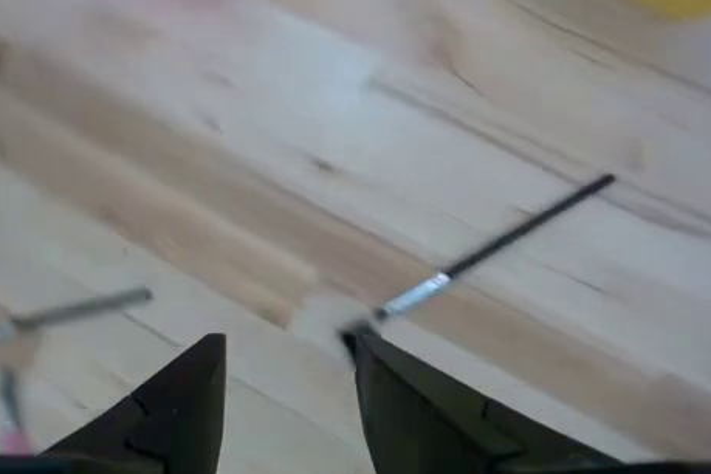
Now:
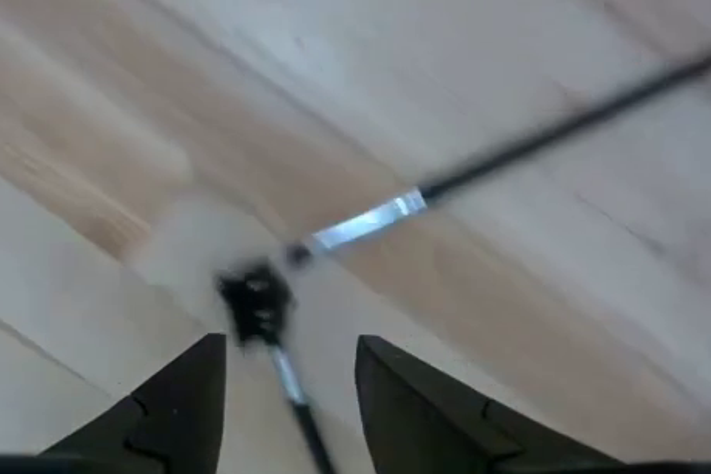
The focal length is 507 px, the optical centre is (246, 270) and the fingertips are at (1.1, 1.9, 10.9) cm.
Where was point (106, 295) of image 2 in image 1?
[278, 349]
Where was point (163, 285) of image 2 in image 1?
[309, 341]
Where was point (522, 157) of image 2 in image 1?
[502, 246]
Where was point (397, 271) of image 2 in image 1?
[444, 320]
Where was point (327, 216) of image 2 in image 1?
[394, 292]
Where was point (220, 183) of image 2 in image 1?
[334, 281]
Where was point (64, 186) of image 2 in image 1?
[248, 292]
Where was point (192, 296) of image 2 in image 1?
[328, 346]
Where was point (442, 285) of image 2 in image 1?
[470, 325]
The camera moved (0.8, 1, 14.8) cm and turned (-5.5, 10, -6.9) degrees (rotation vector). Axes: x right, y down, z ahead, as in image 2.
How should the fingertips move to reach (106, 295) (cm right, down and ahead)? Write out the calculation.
In image 1: (278, 349)
Lens distortion: small
With the camera's turn undone = (278, 349) rotated by (5.5, -10, 6.9) degrees = (183, 298)
Shift in x = 183 - 106 = 77 px
Pixels from centre = 183 - 246 = -63 px
Depth = (focal length × move right - pixels from centre × move ahead) / shift = (507 × 0.8 - (-63) × 14.8) / 77 = (405.6 - (-932.4)) / 77 = 1338 / 77 = 17.4 cm
Right of the camera = (x - centre x) × depth / focal length = (106 - 246) × 17.4 / 507 = -4.8 cm
Down from the camera = (y - centre y) × depth / focal length = (295 - 270) × 17.4 / 507 = 0.9 cm
From the fingertips = (right, down, depth) - fingertips = (-4.8, 0.9, 17.4) - (1.1, 1.9, 10.9) = (-5.9, -1.0, 6.5) cm
Between the fingers? no
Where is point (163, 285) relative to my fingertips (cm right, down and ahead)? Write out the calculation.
In image 1: (309, 341)
Lens distortion: small
With the camera's turn undone = (309, 341) rotated by (5.5, -10, 6.9) degrees = (214, 293)
Shift in x = 214 - 163 = 51 px
Pixels from centre = 214 - 246 = -32 px
Depth = (focal length × move right - pixels from centre × move ahead) / shift = (507 × 0.8 - (-32) × 14.8) / 51 = (405.6 - (-473.6)) / 51 = 879.2 / 51 = 17.2 cm
Right of the camera = (x - centre x) × depth / focal length = (163 - 246) × 17.2 / 507 = -2.8 cm
Down from the camera = (y - centre y) × depth / focal length = (285 - 270) × 17.2 / 507 = 0.5 cm
From the fingertips = (right, down, depth) - fingertips = (-2.8, 0.5, 17.2) - (1.1, 1.9, 10.9) = (-3.9, -1.4, 6.3) cm
Between the fingers? no
